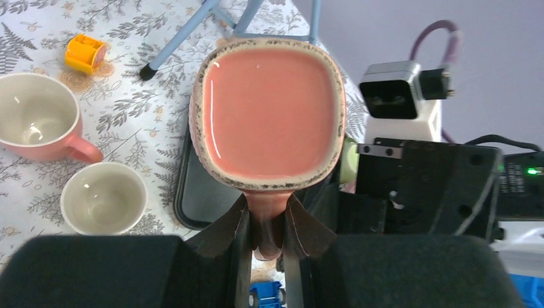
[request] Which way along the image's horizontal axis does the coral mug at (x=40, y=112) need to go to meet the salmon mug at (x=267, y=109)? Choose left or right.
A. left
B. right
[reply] B.
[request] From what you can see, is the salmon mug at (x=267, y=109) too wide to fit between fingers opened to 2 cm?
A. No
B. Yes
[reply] B.
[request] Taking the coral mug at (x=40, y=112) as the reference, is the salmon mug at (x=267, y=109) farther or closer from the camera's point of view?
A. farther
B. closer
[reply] B.
